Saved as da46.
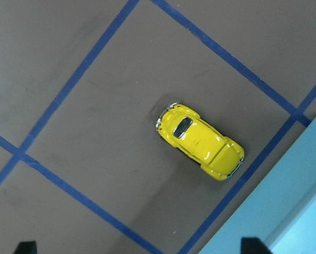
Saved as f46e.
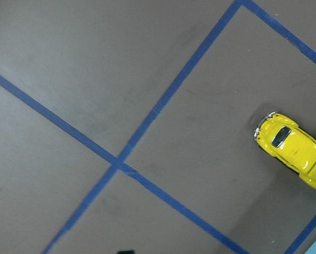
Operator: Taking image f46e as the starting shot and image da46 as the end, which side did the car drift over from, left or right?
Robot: right
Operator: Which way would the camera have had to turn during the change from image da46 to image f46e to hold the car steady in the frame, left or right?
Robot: right
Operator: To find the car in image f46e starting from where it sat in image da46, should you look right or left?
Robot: right
